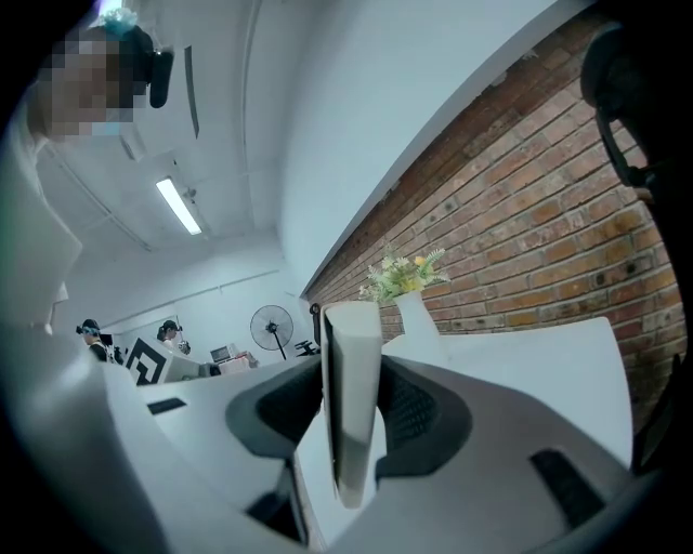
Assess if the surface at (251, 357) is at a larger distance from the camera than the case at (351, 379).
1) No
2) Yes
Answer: 2
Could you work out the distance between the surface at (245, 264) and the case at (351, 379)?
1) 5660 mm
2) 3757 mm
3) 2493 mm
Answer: 2
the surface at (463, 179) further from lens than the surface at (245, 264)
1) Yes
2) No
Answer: 2
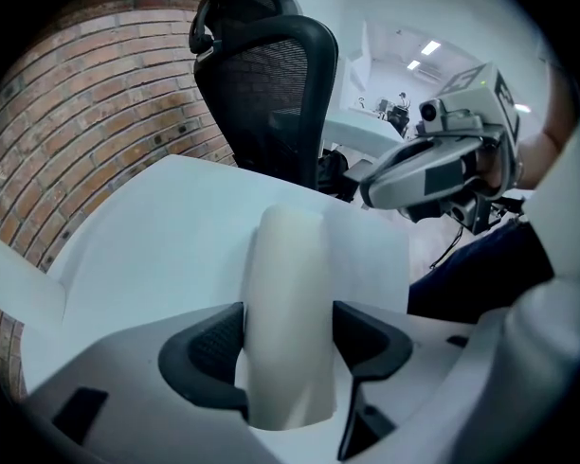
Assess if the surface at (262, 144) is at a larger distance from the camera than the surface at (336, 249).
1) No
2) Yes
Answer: 2
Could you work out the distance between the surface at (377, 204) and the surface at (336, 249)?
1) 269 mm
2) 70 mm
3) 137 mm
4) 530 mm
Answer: 2
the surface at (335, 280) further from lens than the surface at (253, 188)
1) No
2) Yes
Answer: 1
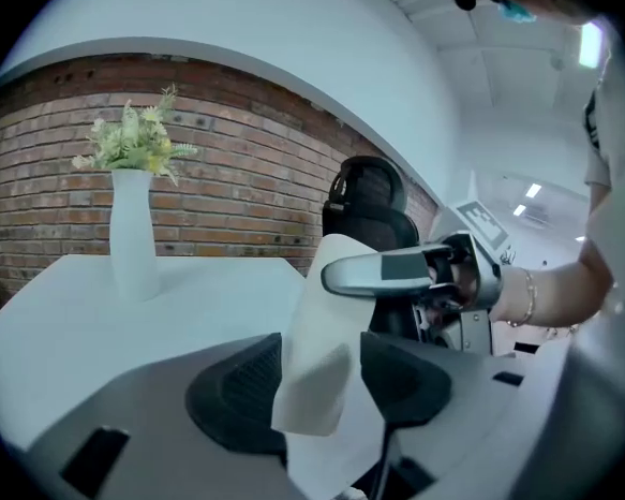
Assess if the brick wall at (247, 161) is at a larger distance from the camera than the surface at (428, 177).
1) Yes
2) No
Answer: 2
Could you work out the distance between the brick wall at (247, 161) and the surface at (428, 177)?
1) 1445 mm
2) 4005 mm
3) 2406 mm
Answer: 1
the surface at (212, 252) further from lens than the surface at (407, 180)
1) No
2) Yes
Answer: 1
